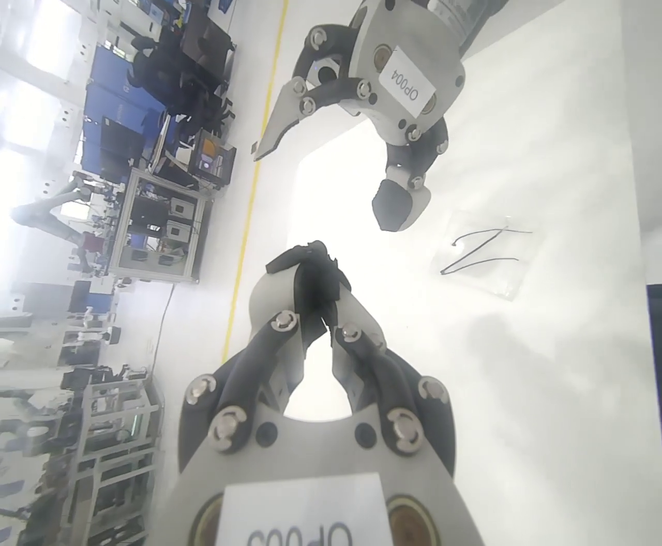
Input: Next: the spot at column 546, row 164 or the spot at column 179, row 261, which is closer to the camera?
Output: The spot at column 546, row 164 and the spot at column 179, row 261 differ in depth, and the closer of them is the spot at column 546, row 164.
Input: Between the spot at column 82, row 440 and the spot at column 194, row 105, which is at greater depth?
Output: Comparing how far the spot at column 82, row 440 and the spot at column 194, row 105 are from the camera, the farther is the spot at column 194, row 105.
Input: Guess how far the spot at column 565, row 408 is from the lens.
Output: The z-distance from the camera to the spot at column 565, row 408 is 0.8 feet.
Input: Tell which is farther away: the spot at column 202, row 30 or the spot at column 83, row 377.
Output: Ranking the spot at column 202, row 30 and the spot at column 83, row 377 by depth, the farther comes out as the spot at column 83, row 377.
Input: Length of the straight line joining the spot at column 202, row 30 and the spot at column 83, row 377?
Output: Straight-line distance, the spot at column 202, row 30 to the spot at column 83, row 377: 19.0 feet.
